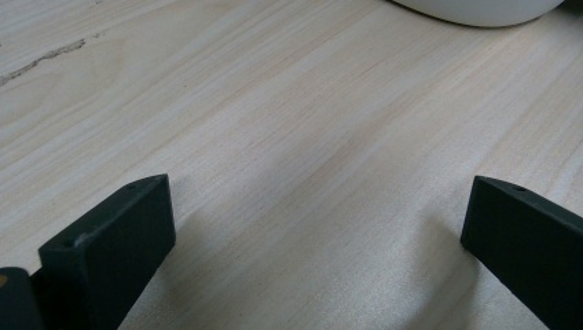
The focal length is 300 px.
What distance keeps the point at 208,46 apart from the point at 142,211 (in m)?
0.095

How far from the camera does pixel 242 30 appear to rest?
14.1 cm

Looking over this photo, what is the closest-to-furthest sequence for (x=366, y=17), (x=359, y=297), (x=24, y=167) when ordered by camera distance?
(x=359, y=297), (x=24, y=167), (x=366, y=17)

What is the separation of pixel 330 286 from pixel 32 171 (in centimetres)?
11.4

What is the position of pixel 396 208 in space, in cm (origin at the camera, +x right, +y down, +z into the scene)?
(3.6, 1.5, 10.2)

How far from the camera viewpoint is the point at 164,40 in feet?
0.456

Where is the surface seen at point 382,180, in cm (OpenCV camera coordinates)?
(3.3, 0.6, 10.7)

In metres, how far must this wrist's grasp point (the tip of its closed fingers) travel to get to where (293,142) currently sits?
0.018

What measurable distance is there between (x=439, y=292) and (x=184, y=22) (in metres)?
0.155

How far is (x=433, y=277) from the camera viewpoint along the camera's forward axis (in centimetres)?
9.2

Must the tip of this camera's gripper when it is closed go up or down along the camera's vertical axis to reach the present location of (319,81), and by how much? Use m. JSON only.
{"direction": "up", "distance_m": 0.043}

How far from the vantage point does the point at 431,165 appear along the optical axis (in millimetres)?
109

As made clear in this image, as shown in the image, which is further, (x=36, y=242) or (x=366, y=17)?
(x=366, y=17)

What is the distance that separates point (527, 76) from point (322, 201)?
4.26 inches

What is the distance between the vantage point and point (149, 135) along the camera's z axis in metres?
0.115

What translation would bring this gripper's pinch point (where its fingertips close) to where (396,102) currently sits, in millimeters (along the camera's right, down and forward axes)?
(34, -33, 9)

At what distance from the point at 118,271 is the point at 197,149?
0.194 ft

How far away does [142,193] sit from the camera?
0.231 feet

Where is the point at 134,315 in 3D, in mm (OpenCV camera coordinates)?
(-47, 44, 87)

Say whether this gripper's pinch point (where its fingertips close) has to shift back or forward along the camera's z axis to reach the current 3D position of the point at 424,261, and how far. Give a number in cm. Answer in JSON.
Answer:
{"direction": "back", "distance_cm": 1.9}

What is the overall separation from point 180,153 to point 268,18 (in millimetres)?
81

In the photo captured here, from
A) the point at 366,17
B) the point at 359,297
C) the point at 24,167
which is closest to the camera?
the point at 359,297

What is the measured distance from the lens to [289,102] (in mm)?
122

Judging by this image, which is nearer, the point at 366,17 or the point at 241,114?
the point at 241,114

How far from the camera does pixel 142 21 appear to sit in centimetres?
14.5

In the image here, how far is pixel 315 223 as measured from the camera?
0.327ft

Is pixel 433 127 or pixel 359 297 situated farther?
pixel 433 127
